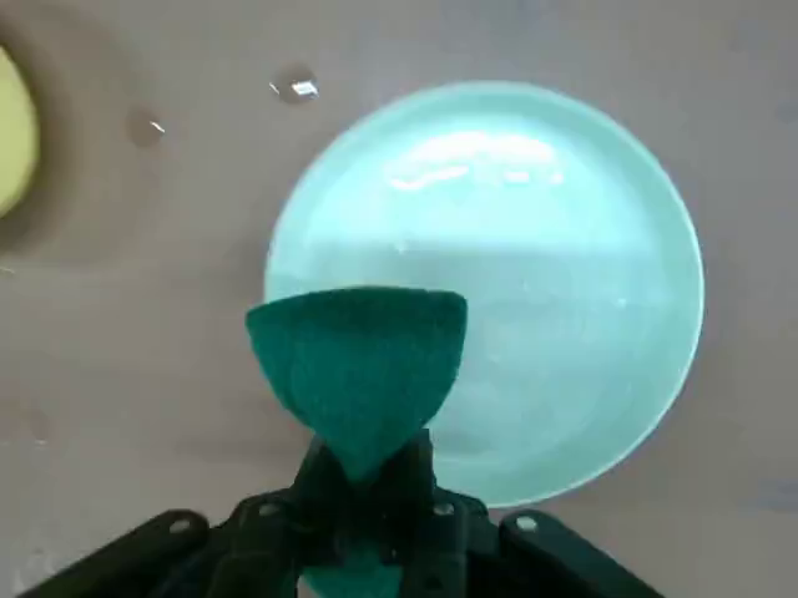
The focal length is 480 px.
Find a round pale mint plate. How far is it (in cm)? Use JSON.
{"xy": [585, 310], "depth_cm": 21.8}
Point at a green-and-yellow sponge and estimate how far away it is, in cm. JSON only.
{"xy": [362, 356], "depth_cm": 13.4}
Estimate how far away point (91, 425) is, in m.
0.255
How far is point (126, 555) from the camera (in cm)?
8.6
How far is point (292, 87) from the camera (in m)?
0.210
